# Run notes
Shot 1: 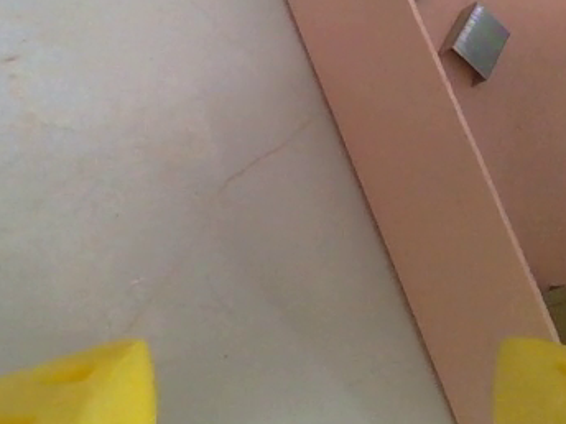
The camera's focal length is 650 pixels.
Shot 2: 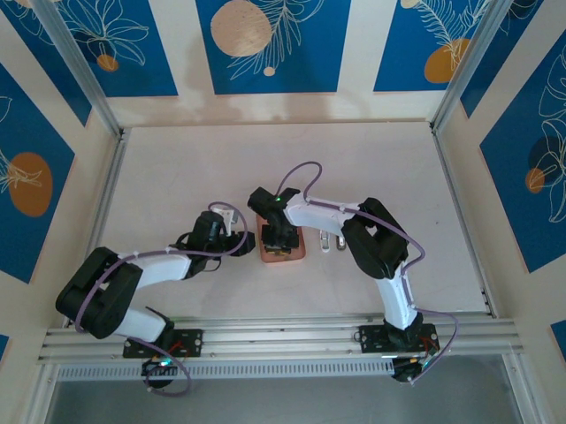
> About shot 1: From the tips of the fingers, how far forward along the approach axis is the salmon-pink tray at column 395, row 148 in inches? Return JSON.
{"value_in": 1.6}
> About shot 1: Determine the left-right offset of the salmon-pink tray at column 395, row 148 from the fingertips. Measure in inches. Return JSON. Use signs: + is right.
{"right_in": 0.5}
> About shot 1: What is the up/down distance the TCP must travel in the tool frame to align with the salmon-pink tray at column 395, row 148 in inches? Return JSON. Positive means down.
{"down_in": -0.6}
